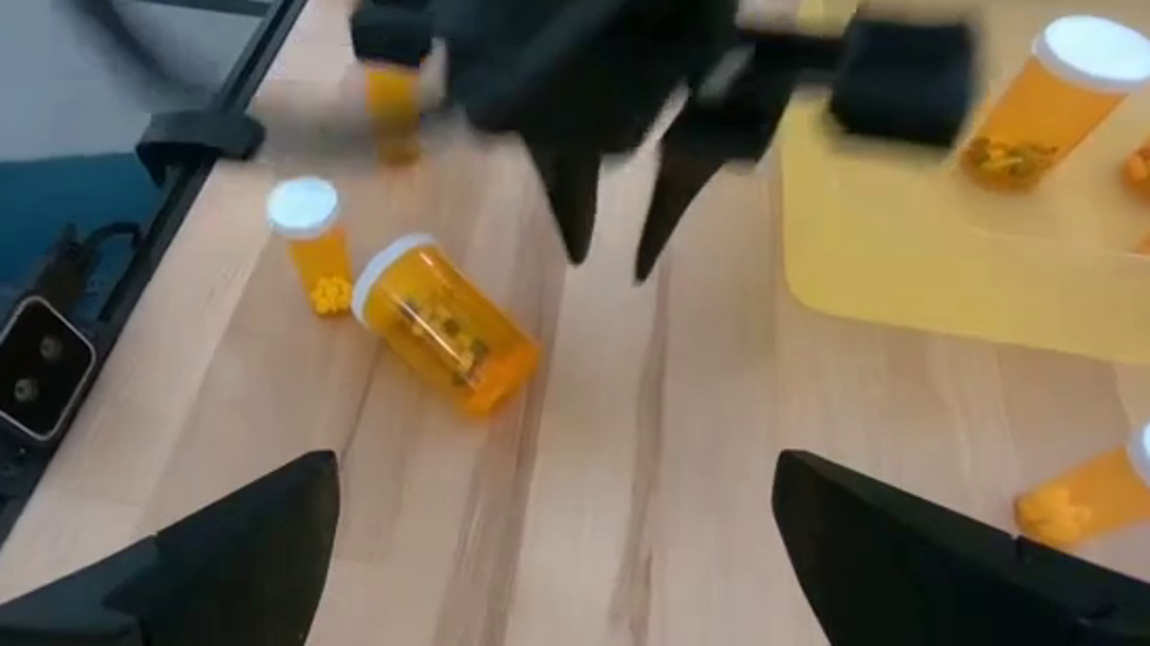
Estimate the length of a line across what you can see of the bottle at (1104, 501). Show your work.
Actual size ≈ 2.5 cm
Edges: (1083, 464), (1120, 528)
Apparent size = √((1120 − 1083)² + (528 − 464)²) = 74 px
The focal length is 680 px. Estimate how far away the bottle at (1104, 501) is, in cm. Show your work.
Depth = focal length × actual size ÷ apparent size = 680 × 2.5 ÷ 74 = 23.0 cm
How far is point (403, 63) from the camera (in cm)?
21.7
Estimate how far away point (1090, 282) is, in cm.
24.8
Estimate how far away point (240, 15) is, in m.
1.778
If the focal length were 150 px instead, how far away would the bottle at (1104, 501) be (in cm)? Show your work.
Depth = focal length × actual size ÷ apparent size = 150 × 2.5 ÷ 74 = 5.1 cm
